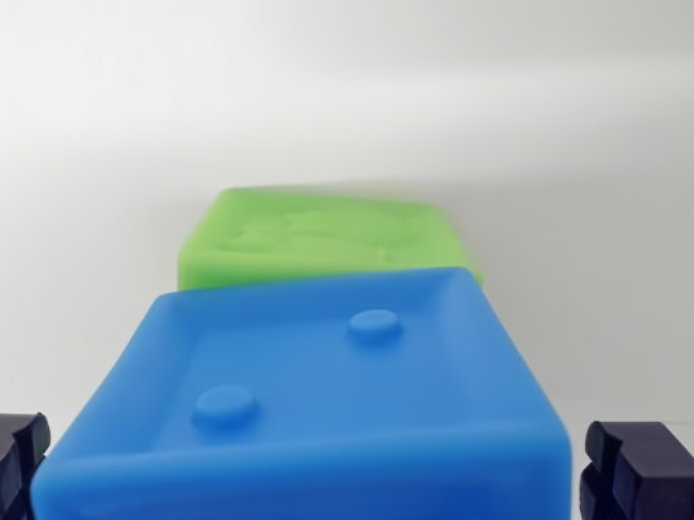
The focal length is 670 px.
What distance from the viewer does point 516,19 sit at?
5.95 inches

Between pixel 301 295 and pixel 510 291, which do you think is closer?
pixel 301 295

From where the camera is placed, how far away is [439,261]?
0.122 meters

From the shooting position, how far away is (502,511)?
0.242 ft

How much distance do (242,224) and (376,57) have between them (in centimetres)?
5.1

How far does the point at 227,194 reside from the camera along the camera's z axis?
0.521 ft

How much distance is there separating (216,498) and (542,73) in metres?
0.123

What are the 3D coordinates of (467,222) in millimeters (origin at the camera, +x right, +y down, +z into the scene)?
(29, -9, 164)

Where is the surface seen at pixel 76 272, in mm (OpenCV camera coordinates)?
(-67, 3, 166)

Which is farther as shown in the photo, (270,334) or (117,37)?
(117,37)

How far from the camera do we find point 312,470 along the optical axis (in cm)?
6.9

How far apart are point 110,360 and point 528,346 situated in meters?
0.108

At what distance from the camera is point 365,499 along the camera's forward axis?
0.070m

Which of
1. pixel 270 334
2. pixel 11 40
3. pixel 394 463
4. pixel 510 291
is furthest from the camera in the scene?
pixel 510 291

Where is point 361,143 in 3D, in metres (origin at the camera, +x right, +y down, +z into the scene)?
(0.003, -0.027, 0.158)

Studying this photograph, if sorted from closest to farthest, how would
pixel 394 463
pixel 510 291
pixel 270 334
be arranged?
1. pixel 394 463
2. pixel 270 334
3. pixel 510 291

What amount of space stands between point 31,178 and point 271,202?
0.190 ft

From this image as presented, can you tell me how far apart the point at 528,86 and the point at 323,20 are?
4.9 centimetres

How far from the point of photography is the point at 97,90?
15.3cm

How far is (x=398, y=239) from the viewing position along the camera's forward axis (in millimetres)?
133

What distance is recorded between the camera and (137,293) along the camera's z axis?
0.168m

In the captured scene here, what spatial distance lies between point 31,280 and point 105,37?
0.204ft
